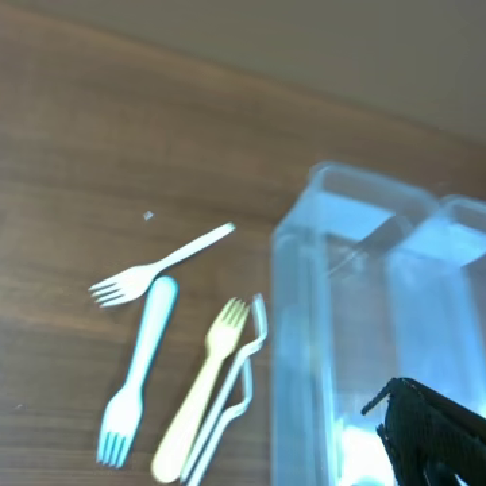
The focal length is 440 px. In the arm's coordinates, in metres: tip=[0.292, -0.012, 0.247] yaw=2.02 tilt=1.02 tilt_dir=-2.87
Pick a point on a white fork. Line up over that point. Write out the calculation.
White fork: pixel (123, 288)
Spot straight below the gripper: (76, 470)
Error right in the picture ≈ 0.023 m
Error up in the picture ≈ 0.143 m
Picture right, in the arm's axes = (cos(yaw), sin(yaw)) = (cos(2.02), sin(2.02)) = (-0.434, 0.901)
Picture up, in the arm's axes = (-sin(yaw), cos(yaw)) = (-0.901, -0.434)
Move = error right · picture right + error up · picture up = 0.023 · (-0.434, 0.901) + 0.143 · (-0.901, -0.434) = (-0.139, -0.041) m
Target = tip + move = (0.292, -0.012) + (-0.139, -0.041) = (0.153, -0.053) m
Distance to move = √((-0.139)² + (-0.041)²) = 0.145 m
Lined up before moving (within 0.02 m)? 0.145 ≥ 0.02, so no
